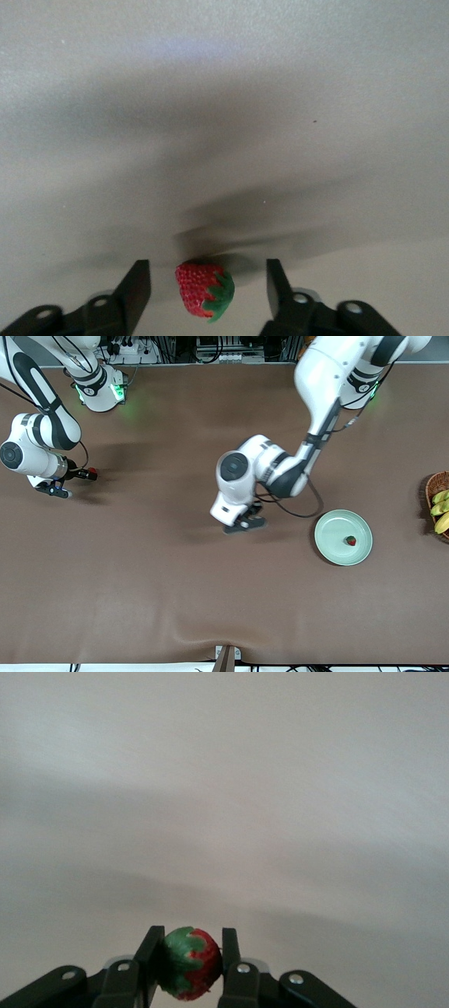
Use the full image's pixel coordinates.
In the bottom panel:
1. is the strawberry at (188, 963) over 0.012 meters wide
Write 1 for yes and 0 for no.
1
